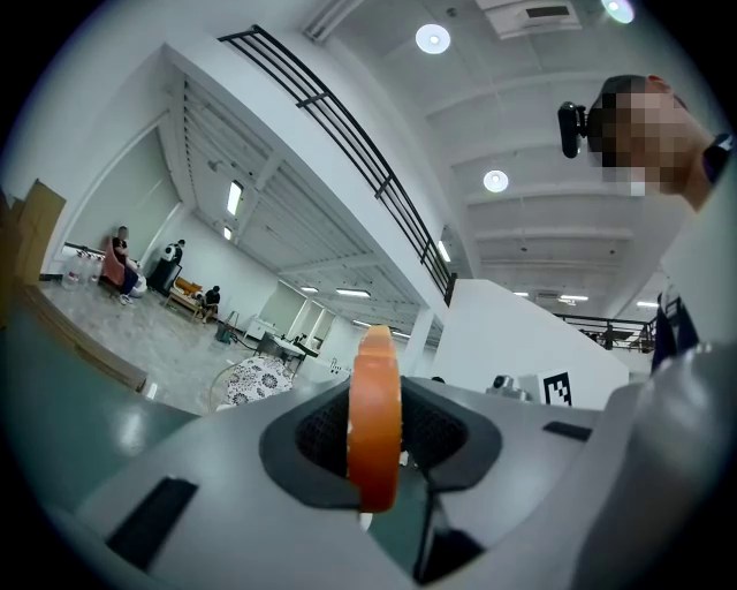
the spot at pixel [392, 217] distance from lens: 2.3 meters.
direct distance the spot at pixel [259, 338]–the spot at pixel [325, 305]: 2.4 meters.
the spot at pixel [348, 354] depth from viewpoint: 5.9 meters.
nearest to cam (the spot at pixel [460, 314]|the spot at pixel [259, 338]): The spot at pixel [460, 314].
the spot at pixel [325, 305] z distance from camera: 6.0 meters.
Euclidean distance the spot at pixel [392, 217] to the spot at pixel [348, 354]: 4.9 meters.
the spot at pixel [290, 196] depth value: 2.2 meters.
